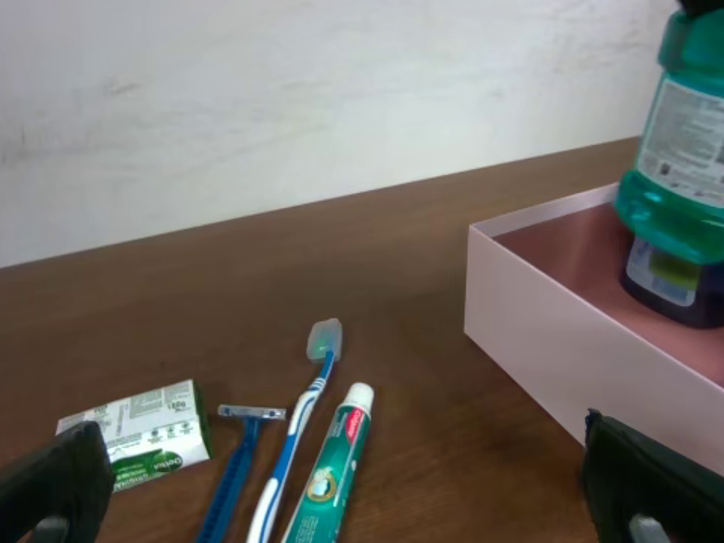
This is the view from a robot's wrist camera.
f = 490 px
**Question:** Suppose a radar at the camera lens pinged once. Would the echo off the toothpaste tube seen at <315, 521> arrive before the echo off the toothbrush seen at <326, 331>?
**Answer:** yes

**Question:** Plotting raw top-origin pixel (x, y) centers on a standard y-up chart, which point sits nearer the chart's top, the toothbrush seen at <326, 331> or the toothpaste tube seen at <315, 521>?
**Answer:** the toothpaste tube

